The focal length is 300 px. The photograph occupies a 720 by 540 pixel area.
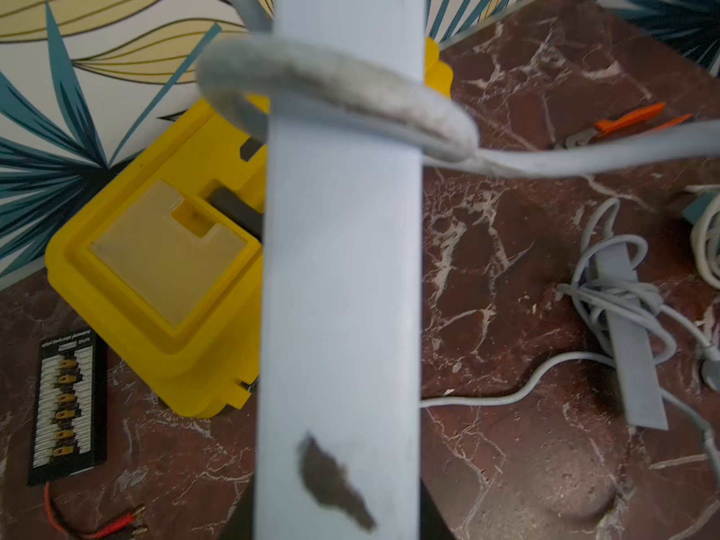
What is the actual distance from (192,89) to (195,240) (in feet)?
0.92

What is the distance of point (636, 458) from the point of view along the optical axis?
331 millimetres

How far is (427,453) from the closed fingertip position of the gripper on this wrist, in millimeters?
271

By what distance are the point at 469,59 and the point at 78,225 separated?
0.60 meters

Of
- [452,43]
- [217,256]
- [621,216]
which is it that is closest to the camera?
[217,256]

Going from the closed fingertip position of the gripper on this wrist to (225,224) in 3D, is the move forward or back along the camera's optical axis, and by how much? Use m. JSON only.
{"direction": "forward", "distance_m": 0.111}

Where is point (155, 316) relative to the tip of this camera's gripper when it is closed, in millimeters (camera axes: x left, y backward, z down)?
(122, -86, -23)

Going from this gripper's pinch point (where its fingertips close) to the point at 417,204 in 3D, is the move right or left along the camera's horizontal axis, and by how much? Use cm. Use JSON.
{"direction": "right", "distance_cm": 1.8}

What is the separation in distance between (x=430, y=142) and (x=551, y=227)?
0.44 metres

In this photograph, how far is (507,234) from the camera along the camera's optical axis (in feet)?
1.37

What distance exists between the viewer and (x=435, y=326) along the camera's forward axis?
369 mm

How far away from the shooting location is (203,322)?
0.598 feet

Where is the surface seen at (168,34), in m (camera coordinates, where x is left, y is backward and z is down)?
(0.213, -0.317, -0.245)

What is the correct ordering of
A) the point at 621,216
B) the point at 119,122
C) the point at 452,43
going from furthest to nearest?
the point at 452,43
the point at 621,216
the point at 119,122

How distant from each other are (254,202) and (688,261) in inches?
20.56

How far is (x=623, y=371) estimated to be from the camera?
1.038 ft

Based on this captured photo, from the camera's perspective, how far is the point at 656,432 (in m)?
0.34

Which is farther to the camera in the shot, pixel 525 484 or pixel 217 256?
pixel 525 484

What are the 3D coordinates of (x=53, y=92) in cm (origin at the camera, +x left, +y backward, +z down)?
(32.2, -28.8, -17.5)

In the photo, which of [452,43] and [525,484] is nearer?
[525,484]

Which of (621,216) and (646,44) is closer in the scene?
(621,216)

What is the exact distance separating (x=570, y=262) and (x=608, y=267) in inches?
2.27

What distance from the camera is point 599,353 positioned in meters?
0.37

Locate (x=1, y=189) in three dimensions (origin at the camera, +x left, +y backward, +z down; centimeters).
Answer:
(41.9, -31.6, -8.8)

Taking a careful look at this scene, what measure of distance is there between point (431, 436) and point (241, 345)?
234 millimetres

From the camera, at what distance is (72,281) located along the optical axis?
7.30 inches

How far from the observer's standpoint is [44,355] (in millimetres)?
318
